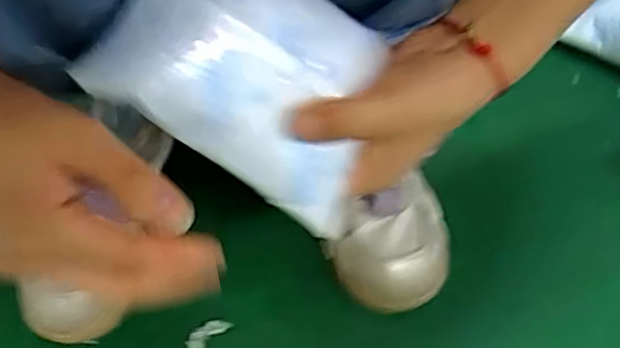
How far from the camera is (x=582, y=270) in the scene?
56.7cm

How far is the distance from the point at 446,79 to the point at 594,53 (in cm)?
38.4

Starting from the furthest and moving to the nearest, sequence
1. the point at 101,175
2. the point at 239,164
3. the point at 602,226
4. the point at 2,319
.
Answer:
the point at 602,226 > the point at 2,319 > the point at 239,164 > the point at 101,175

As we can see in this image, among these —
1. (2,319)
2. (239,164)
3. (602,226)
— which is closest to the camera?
(239,164)

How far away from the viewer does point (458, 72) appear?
0.334m

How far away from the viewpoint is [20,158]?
240 millimetres

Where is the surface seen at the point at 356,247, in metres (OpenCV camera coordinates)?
(0.034, 0.056, 0.499)

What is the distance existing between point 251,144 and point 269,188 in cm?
2.8

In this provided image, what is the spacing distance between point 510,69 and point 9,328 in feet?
1.414

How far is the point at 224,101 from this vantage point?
303 mm

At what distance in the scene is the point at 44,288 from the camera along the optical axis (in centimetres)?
47.6

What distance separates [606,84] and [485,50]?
1.169 feet

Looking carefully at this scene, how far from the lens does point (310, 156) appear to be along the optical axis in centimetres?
32.6

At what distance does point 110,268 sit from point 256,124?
4.08 inches

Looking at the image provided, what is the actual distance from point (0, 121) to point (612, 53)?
576 mm

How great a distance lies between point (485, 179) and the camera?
2.095 ft

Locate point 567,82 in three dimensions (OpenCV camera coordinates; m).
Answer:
(0.252, -0.093, 0.656)

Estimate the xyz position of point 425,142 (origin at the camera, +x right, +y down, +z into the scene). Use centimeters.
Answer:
(6.1, -1.8, 35.1)

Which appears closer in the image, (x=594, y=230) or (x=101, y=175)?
(x=101, y=175)

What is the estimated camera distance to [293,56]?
1.008 feet

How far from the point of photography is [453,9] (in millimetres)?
355

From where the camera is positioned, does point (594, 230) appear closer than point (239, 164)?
No
